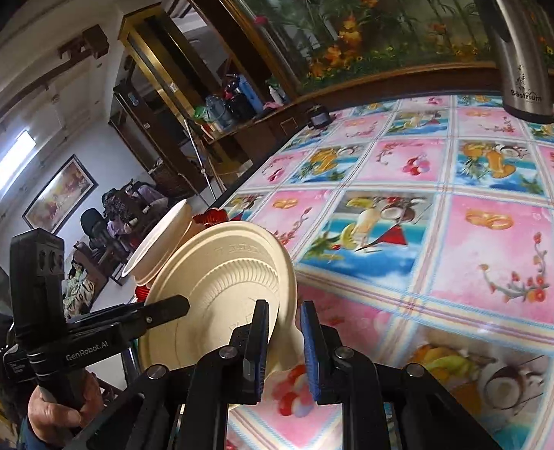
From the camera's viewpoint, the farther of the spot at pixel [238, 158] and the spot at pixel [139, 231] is the spot at pixel [139, 231].
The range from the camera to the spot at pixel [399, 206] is 9.4 inches.
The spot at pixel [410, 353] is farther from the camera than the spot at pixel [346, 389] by 2.7 inches.
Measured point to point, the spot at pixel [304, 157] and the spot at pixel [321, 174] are 4.5 inches apart.
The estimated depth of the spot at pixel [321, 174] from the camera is 15.4 inches.
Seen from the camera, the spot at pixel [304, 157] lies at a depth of 19.2 inches.
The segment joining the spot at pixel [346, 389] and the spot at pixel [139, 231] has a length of 130.1 inches.
